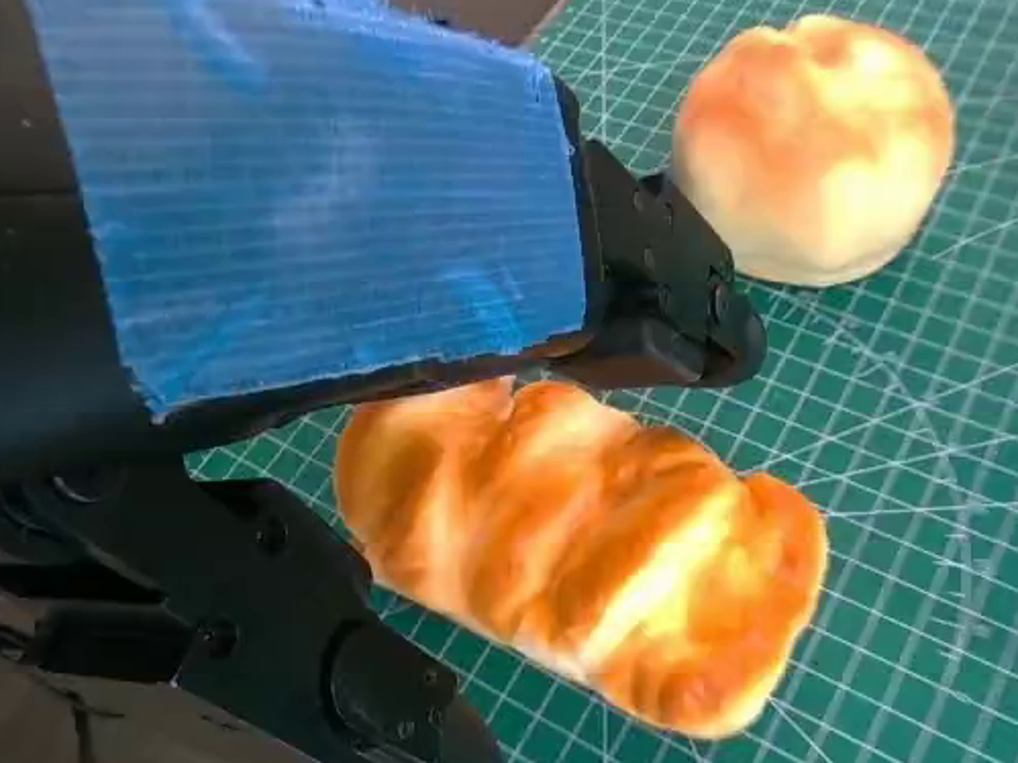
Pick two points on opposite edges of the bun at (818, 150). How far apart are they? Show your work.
Physical size ≈ 7.4 cm
Edge pixels: (672, 150), (953, 150)
Size in pixels = 953 - 672 = 281 px
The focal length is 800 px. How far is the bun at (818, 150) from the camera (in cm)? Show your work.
Distance from the camera = focal length × physical size / size in pixels = 800 × 7.4 / 281 = 21.1 cm
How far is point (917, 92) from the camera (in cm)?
20.0
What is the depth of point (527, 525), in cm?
15.9
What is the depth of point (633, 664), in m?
0.15
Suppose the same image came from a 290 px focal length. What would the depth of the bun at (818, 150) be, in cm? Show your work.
Distance from the camera = focal length × physical size / size in pixels = 290 × 7.4 / 281 = 7.6 cm
